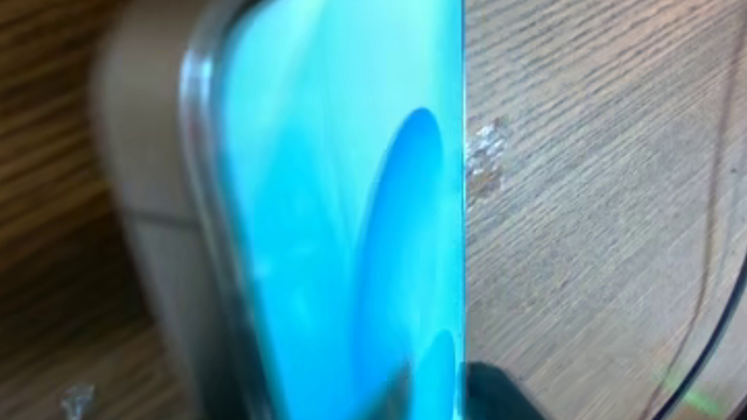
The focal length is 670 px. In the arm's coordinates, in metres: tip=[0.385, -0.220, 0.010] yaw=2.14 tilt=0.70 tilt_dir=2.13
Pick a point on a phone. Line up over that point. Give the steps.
Phone: at (292, 166)
Where the gripper would land: (283, 305)
Gap right in the picture ≈ -0.020 m
Gap up in the picture ≈ 0.048 m
Picture right, in the arm's axes = (cos(yaw), sin(yaw)) = (cos(2.14), sin(2.14)) = (-0.539, 0.842)
Picture up, in the arm's axes = (-sin(yaw), cos(yaw)) = (-0.842, -0.539)
Move = gap right * picture right + gap up * picture up = -0.020 * (-0.539, 0.842) + 0.048 * (-0.842, -0.539) = (-0.030, -0.043) m
Target = tip + move = (0.385, -0.220) + (-0.030, -0.043) = (0.355, -0.263) m
Length of the move = sqrt((-0.030)^2 + (-0.043)^2) = 0.052 m
Lined up to begin with (within 0.02 m)? 0.052 >= 0.02, so no
